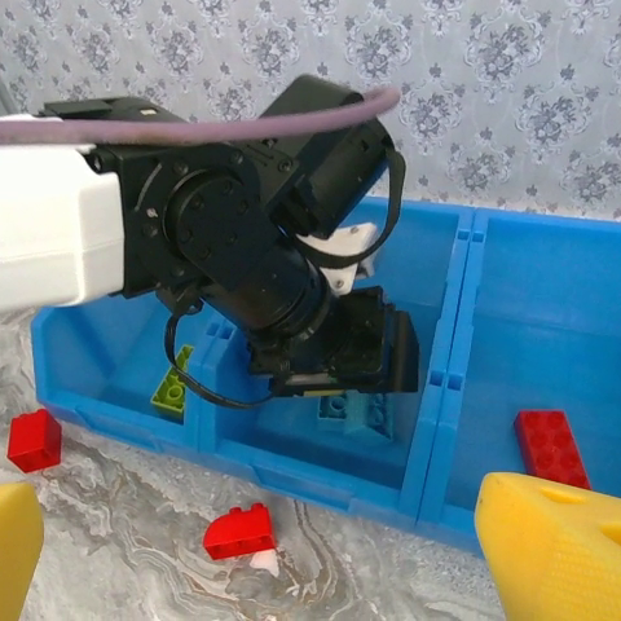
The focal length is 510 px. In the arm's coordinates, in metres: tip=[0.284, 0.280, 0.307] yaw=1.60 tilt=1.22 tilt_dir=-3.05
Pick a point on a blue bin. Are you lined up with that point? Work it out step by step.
Blue bin: at (559, 330)
Going straight down, the gripper lands: below the image
Gap right in the image ≈ 0.222 m
Gap up in the image ≈ 0.253 m
Image right, in the arm's axes = (cos(yaw), sin(yaw)) = (cos(1.60), sin(1.60)) = (-0.029, 1.000)
Image up, in the arm's axes = (-sin(yaw), cos(yaw)) = (-1.000, -0.029)
Move = gap right · image right + gap up · image up = 0.222 · (-0.029, 1.000) + 0.253 · (-1.000, -0.029) = (-0.259, 0.215) m
Target = tip + move = (0.284, 0.280) + (-0.259, 0.215) = (0.025, 0.495) m
Length of the move = √((-0.259)² + 0.215²) = 0.337 m
Lined up (within 0.02 m)? 0.337 ≥ 0.02, so no
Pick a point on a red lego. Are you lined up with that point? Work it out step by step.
Red lego: at (542, 430)
Going straight down, the gripper lands: below the image
Gap right in the image ≈ 0.166 m
Gap up in the image ≈ 0.151 m
Image right, in the arm's axes = (cos(yaw), sin(yaw)) = (cos(1.60), sin(1.60)) = (-0.029, 1.000)
Image up, in the arm's axes = (-sin(yaw), cos(yaw)) = (-1.000, -0.029)
Move = gap right · image right + gap up · image up = 0.166 · (-0.029, 1.000) + 0.151 · (-1.000, -0.029) = (-0.156, 0.162) m
Target = tip + move = (0.284, 0.280) + (-0.156, 0.162) = (0.128, 0.442) m
Length of the move = √((-0.156)² + 0.162²) = 0.225 m
Lined up (within 0.02 m)? 0.225 ≥ 0.02, so no
